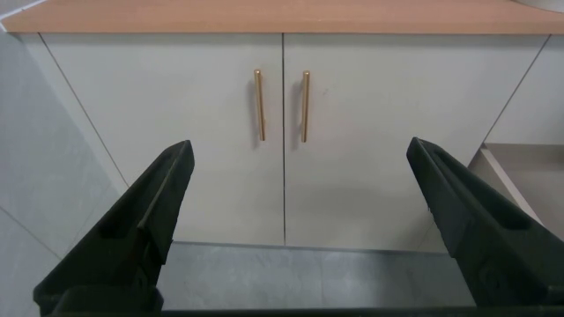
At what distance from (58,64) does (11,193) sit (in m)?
0.226

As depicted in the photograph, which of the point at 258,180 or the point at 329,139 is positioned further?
the point at 258,180

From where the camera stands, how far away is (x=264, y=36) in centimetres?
41.9

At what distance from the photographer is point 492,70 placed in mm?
435

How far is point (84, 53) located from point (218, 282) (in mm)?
722

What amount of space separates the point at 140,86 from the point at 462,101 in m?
0.550

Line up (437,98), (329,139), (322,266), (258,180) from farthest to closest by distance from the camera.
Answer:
(322,266) > (258,180) > (329,139) > (437,98)

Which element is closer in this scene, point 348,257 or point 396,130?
point 396,130

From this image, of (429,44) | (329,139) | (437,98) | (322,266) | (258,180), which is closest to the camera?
(429,44)

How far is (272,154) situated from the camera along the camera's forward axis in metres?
0.591

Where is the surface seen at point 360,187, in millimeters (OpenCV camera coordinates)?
(181, 56, 649)

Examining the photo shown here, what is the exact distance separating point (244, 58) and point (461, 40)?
0.318m

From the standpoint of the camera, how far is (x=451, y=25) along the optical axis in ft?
1.262

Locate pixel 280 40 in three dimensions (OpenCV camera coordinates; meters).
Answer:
(0.000, -0.182, 0.421)

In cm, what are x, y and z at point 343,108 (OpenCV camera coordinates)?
(10.9, -9.5, 50.2)

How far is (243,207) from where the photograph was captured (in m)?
0.730

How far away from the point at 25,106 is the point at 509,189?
0.831 metres

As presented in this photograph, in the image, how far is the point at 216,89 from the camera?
19.25 inches

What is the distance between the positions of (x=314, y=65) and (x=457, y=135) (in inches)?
11.94

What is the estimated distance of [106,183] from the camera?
0.674 m

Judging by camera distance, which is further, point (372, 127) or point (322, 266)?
point (322, 266)

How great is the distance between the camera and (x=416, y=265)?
90.5 cm

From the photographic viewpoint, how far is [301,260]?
0.942 meters
